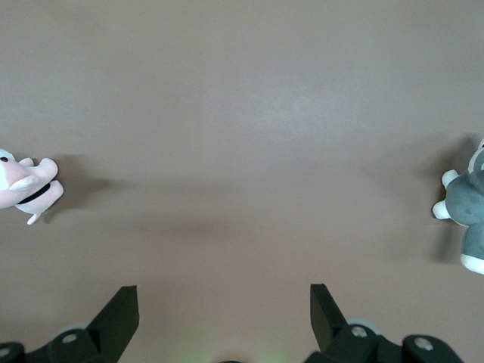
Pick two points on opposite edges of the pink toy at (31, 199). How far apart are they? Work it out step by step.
Physical size ≈ 13.8 cm
Edge pixels: (31, 159), (31, 223)
Size in the image = 223 − 159 = 64 px
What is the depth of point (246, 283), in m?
0.684
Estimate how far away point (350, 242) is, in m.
0.668
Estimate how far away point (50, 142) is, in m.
0.637
